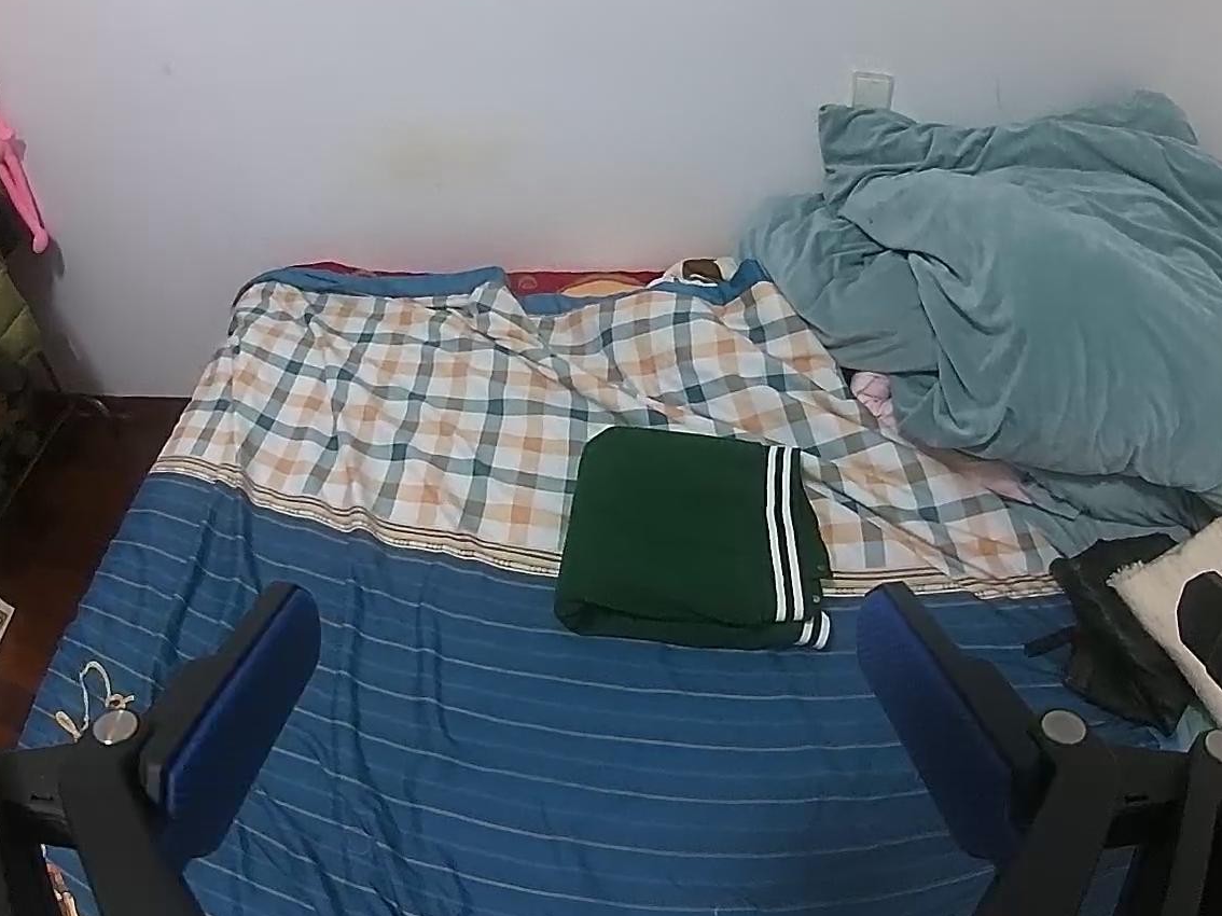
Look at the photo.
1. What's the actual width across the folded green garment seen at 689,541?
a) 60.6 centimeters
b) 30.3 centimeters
b
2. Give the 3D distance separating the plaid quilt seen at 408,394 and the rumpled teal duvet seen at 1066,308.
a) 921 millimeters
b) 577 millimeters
a
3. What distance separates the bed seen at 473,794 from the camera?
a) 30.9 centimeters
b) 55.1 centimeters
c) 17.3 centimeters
b
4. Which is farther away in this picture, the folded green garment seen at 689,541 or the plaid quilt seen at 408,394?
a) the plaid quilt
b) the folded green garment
a
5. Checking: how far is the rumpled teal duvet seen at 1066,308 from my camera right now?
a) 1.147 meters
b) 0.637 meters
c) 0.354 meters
b
